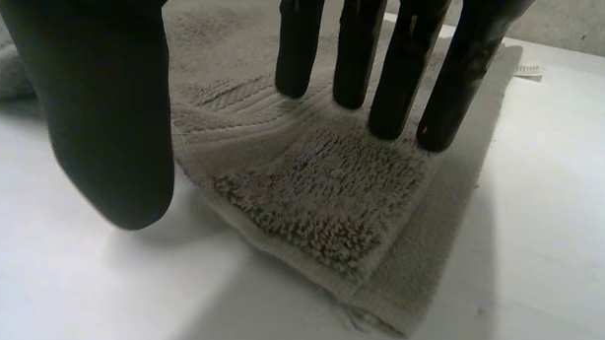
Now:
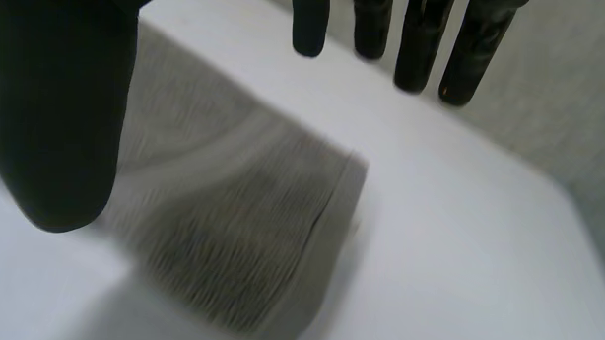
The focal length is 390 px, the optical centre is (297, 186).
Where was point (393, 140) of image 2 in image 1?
[577, 89]
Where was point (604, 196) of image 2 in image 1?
out of view
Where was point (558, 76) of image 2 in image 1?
out of view
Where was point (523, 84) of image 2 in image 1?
out of view
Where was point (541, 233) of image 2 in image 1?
out of view
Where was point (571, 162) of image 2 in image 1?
out of view
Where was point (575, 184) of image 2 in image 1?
out of view
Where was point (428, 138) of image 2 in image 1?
out of view
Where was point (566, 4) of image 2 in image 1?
out of view
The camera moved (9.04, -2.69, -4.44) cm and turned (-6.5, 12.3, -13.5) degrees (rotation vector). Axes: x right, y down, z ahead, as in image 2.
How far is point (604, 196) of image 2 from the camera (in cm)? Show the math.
Match in image 1: out of view, so can't triangulate
Depth by eye ≈ 58.1 cm
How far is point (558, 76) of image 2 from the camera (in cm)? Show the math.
Match in image 1: out of view, so can't triangulate
Depth by eye ≈ 53.2 cm
